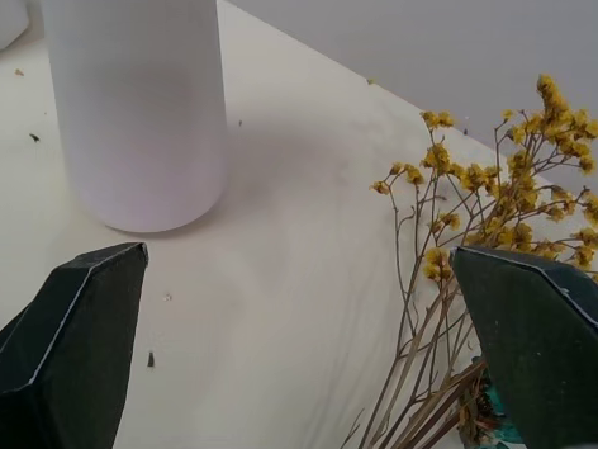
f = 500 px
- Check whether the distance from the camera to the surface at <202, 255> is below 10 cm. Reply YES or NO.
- NO
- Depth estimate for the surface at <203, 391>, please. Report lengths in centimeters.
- Depth: 22.6 cm.
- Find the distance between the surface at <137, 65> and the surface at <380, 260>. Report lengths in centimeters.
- The distance is about 16.8 cm.
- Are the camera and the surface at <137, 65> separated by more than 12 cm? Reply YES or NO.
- YES
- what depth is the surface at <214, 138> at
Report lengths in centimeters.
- About 24.9 cm from the camera.
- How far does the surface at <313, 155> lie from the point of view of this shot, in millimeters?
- Roughly 326 mm.
